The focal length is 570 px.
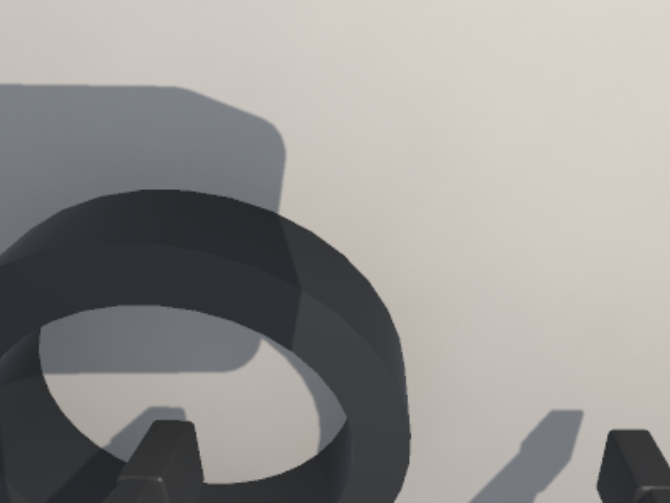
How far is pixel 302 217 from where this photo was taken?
0.405 ft

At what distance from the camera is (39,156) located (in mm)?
121

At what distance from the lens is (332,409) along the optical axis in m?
0.15

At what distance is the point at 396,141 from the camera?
0.12m

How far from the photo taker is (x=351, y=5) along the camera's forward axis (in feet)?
0.34

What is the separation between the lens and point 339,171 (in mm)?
118

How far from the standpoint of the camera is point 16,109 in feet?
0.38

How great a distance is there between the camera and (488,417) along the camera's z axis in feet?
0.48
